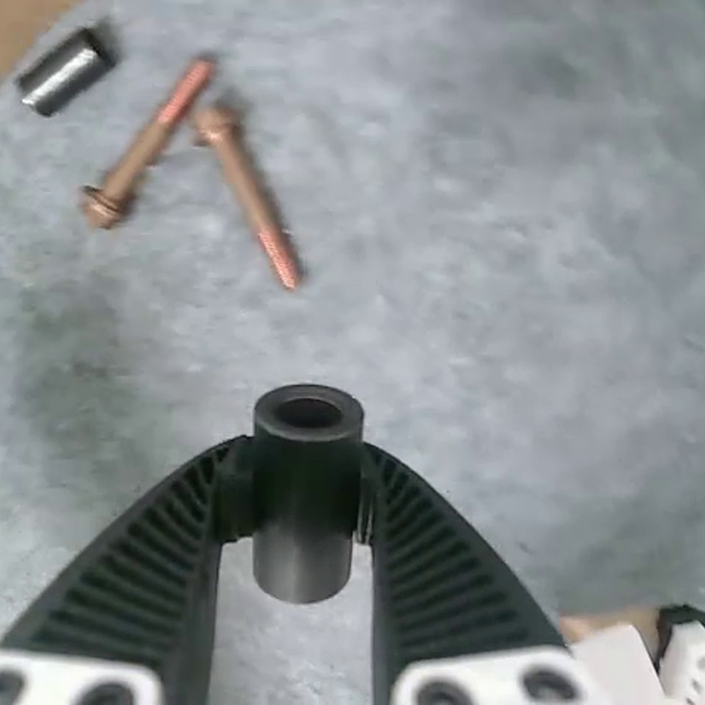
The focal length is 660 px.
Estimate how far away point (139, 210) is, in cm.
27.1
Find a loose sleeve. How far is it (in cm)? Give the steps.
Position in the image: (65, 73)
Endpoints: (24, 104), (104, 41)
Span in the image = √((104 − 24)² + (104 − 41)²) = 102 px
True span ≈ 3.9 cm
Depth = focal length × true span / span in the image = 660 × 3.9 / 102 = 25.2 cm
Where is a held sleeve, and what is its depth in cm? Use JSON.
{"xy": [303, 506], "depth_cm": 11.1}
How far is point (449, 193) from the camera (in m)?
0.247
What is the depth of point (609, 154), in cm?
23.4
